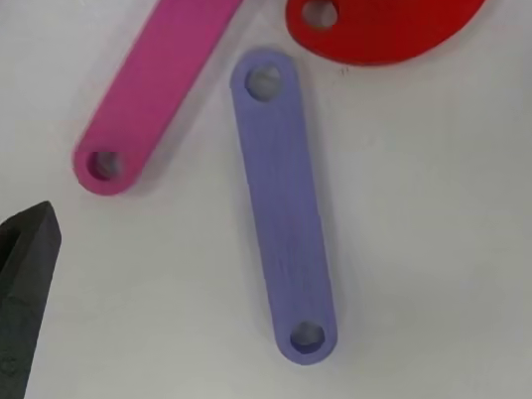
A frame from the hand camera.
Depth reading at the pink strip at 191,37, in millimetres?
167
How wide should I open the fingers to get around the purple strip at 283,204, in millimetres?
18
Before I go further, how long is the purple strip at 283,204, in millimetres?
89
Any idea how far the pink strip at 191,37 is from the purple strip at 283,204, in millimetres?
50
